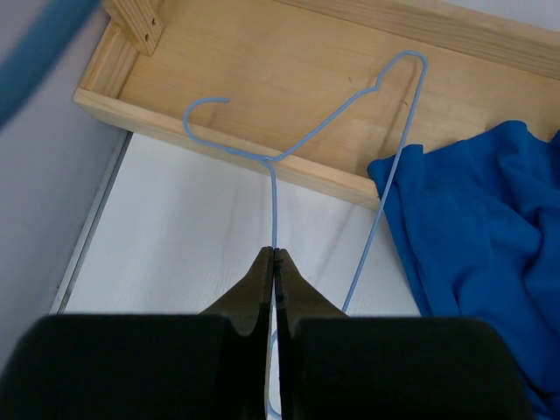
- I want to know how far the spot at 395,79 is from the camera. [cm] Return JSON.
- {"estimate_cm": 41.1}
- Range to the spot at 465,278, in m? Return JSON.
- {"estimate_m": 0.344}
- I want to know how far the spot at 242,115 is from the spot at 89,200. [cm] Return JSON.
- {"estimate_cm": 22.8}
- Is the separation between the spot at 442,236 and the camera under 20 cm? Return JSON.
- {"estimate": false}
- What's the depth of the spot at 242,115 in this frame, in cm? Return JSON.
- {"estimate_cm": 40.7}
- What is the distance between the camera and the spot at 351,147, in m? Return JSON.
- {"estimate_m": 0.396}
